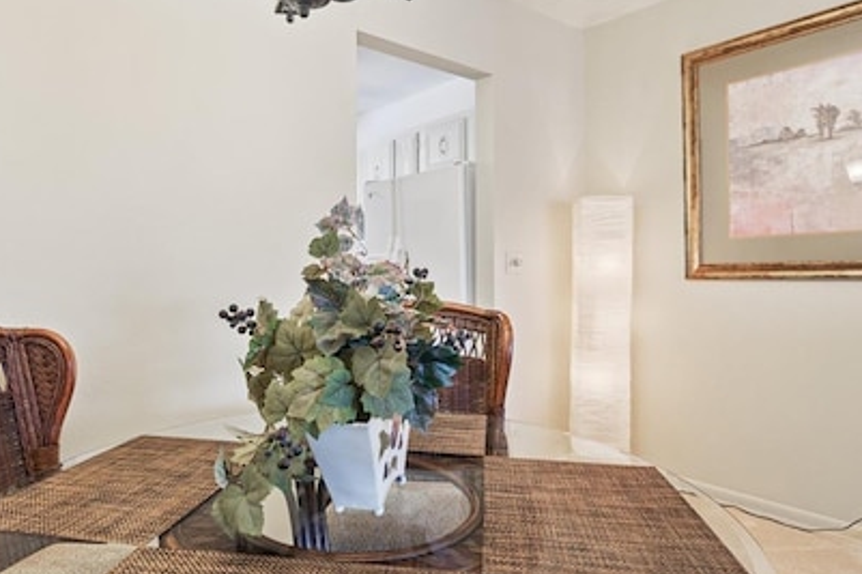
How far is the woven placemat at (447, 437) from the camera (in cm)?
128.9
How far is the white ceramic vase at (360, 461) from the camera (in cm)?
87.2
